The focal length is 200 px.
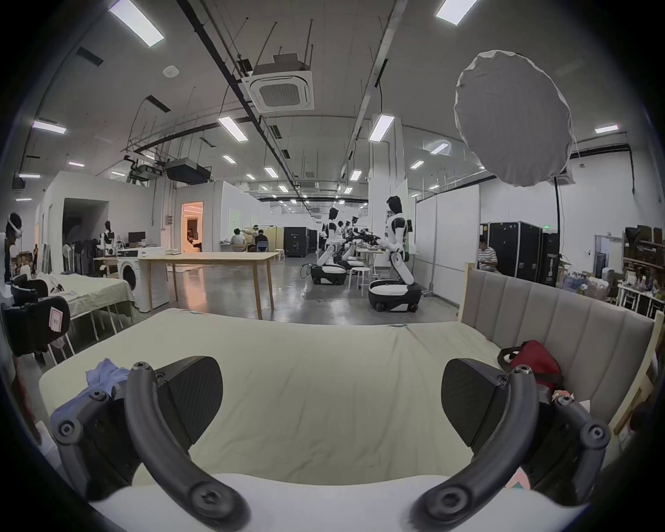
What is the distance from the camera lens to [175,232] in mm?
6082

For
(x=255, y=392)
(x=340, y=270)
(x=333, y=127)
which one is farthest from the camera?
(x=333, y=127)

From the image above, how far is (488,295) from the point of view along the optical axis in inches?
32.04

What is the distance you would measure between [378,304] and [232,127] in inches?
178.49

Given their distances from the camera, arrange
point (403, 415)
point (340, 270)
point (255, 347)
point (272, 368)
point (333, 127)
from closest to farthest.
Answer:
point (403, 415) → point (272, 368) → point (255, 347) → point (340, 270) → point (333, 127)

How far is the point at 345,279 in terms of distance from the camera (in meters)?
4.227

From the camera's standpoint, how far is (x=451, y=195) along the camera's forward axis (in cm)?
259.5

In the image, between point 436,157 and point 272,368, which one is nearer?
point 272,368

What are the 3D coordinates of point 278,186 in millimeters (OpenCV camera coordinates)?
(-2325, -3420, 7783)

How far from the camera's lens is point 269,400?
491 mm

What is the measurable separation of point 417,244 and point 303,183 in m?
6.197

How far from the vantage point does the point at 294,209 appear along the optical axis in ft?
25.522

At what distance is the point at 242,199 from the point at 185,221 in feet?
8.391

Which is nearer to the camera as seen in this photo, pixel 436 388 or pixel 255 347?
pixel 436 388

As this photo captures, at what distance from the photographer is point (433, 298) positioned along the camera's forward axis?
3.031 m

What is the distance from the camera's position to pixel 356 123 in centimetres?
437.3

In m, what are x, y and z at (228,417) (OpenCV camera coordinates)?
(-0.288, 0.418, 0.386)

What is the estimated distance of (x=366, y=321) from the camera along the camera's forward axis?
223.1 centimetres

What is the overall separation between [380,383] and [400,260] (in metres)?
2.113

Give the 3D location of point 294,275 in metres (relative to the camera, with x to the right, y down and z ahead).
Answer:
(-0.947, 0.240, 4.882)

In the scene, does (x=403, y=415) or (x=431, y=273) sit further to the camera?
(x=431, y=273)

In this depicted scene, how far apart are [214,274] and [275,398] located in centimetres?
528.9

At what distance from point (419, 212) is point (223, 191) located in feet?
20.824
